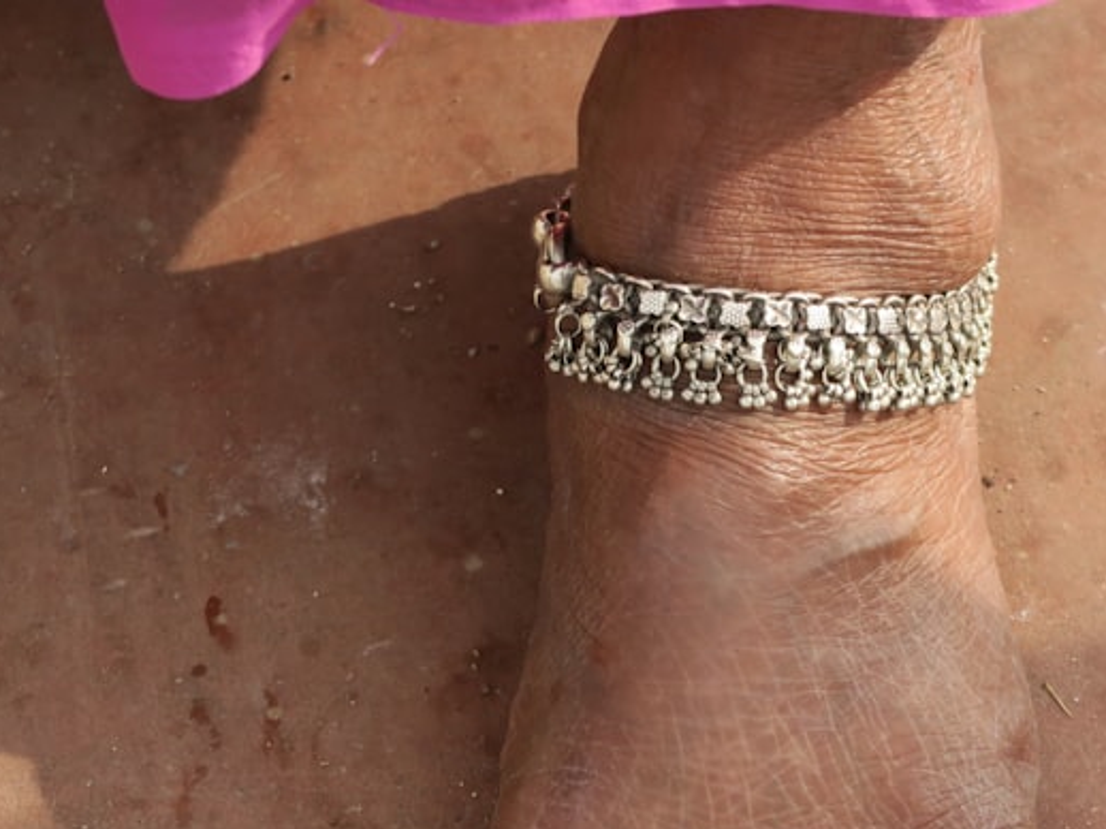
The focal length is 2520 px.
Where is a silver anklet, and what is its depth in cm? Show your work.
Location: (759, 336)
Opposite edges: (536, 302), (985, 362)
Size in pixels = sqrt((985 - 536)^2 + (362 - 302)^2) = 453 px
True size: about 7.2 cm
Distance from the camera = focal length * true size / size in pixels = 2520 * 7.2 / 453 = 40.1 cm
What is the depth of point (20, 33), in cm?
47.8
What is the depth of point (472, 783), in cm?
42.2
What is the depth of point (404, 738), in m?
0.42
